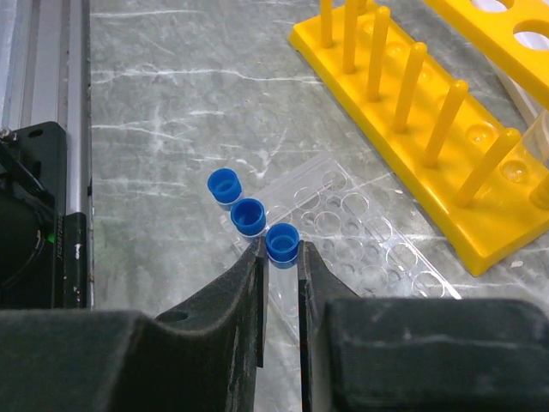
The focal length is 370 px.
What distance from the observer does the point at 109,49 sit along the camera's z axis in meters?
0.341

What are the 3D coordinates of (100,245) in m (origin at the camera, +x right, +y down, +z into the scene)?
(-0.113, 0.026, 0.250)

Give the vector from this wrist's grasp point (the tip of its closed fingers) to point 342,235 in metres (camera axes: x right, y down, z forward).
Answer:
(0.038, 0.000, 0.080)

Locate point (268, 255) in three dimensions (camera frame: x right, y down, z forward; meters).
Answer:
(-0.002, 0.019, 0.144)

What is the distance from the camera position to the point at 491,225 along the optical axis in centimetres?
20.4

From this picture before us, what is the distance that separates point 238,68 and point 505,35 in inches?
7.88

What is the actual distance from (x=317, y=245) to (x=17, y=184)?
0.206 metres

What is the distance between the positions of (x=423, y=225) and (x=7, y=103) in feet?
1.115

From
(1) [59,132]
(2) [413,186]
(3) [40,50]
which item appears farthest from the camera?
(3) [40,50]

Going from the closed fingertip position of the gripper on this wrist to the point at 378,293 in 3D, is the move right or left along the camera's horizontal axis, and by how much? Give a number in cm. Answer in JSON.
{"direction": "right", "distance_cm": 5.5}

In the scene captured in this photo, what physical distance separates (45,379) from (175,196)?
0.234 m

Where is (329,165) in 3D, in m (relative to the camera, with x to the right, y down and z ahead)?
(0.038, -0.028, 0.254)

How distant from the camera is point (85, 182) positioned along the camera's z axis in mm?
277

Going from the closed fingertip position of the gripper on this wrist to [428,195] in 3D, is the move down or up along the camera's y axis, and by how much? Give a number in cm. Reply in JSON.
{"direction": "up", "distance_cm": 2.4}

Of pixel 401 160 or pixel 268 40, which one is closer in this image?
pixel 401 160

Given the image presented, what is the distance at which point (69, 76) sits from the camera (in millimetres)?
327

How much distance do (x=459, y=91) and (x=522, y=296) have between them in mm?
121

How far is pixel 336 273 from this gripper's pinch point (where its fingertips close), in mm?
80

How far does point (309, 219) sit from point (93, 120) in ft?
0.636

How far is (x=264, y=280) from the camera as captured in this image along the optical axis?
12.9cm

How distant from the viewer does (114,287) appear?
235 mm

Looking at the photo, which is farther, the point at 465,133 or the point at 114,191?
the point at 114,191

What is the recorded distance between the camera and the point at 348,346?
0.033 metres

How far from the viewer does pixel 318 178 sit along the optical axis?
0.250 meters

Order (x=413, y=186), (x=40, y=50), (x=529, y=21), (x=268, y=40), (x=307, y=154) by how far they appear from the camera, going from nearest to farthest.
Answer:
(x=529, y=21)
(x=413, y=186)
(x=307, y=154)
(x=268, y=40)
(x=40, y=50)

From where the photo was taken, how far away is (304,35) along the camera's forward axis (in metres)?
0.294

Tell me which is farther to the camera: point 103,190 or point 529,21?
point 103,190
